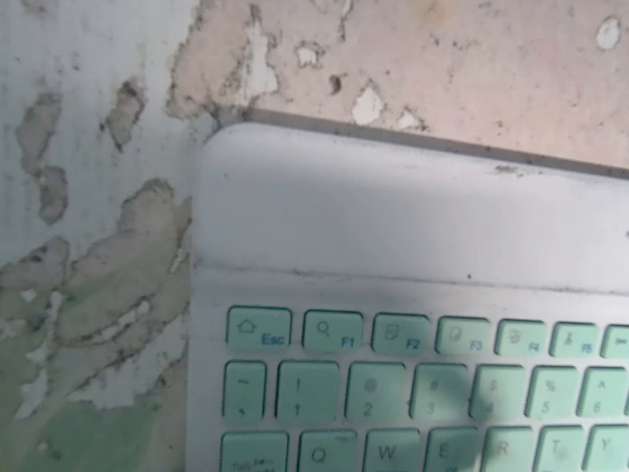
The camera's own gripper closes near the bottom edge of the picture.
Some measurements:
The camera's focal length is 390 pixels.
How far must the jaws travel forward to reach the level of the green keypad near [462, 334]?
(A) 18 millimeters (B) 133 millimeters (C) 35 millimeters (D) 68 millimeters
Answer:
(A)
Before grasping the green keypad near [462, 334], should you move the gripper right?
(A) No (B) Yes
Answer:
(B)
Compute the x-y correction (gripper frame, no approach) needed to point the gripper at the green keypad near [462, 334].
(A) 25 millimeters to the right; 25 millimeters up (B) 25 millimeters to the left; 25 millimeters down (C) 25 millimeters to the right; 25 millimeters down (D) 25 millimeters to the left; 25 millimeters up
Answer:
(A)
